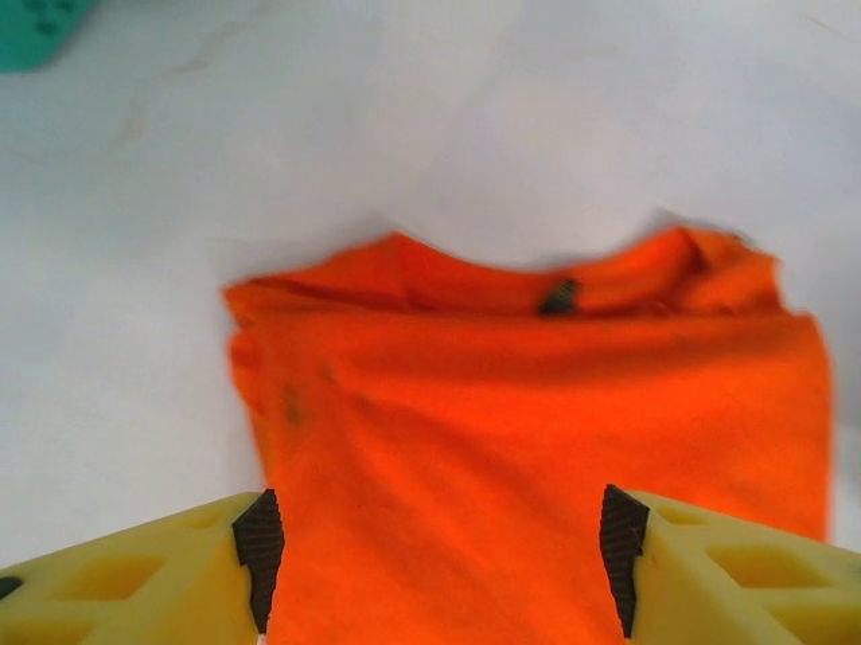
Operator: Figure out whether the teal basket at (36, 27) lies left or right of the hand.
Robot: From what I can see, left.
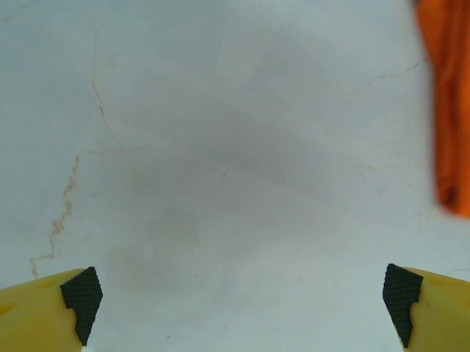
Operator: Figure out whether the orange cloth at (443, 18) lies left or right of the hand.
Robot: From what I can see, right.
